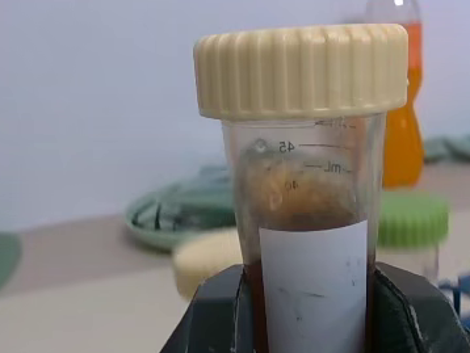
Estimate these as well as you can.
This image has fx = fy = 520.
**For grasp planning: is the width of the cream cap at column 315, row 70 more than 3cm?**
No.

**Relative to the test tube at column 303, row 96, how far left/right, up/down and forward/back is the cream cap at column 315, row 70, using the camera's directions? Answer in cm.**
0.2cm to the right, 0.3cm up, 0.1cm back.

